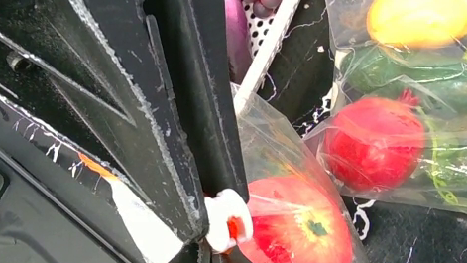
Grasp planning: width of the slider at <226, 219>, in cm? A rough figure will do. 1
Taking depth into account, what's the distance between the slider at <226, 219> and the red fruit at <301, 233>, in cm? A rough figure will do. 9
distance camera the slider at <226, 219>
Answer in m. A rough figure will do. 0.11
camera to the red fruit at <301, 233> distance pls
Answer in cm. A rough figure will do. 19
